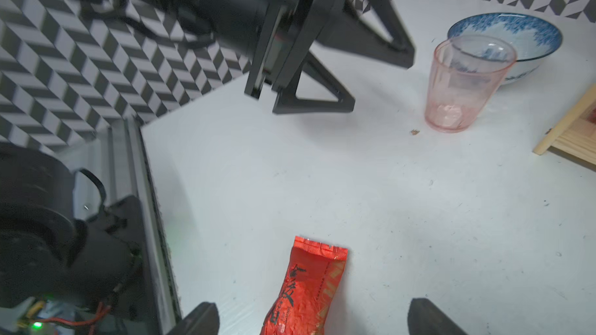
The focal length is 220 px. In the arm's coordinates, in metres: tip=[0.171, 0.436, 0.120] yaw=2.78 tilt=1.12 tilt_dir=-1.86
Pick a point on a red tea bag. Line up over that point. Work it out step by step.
Red tea bag: at (303, 303)
Going straight down, the gripper lands at: (314, 329)
Offset right in the image: about -0.007 m
Offset up in the image: about 0.016 m
Image right, in the arm's axes = (cos(yaw), sin(yaw)) = (cos(2.78), sin(2.78)) = (-0.935, 0.354)
Image up, in the arm's axes = (-sin(yaw), cos(yaw)) = (-0.354, -0.935)
Move = offset right * image right + offset up * image up = -0.007 * (-0.935, 0.354) + 0.016 * (-0.354, -0.935) = (0.001, -0.017) m
New position = tip + move = (0.171, 0.436) + (0.001, -0.017) = (0.172, 0.419) m
Length of the move = sqrt(0.001^2 + (-0.017)^2) = 0.017 m
Lined up before the move (within 0.02 m)? 0.017 < 0.02, so yes
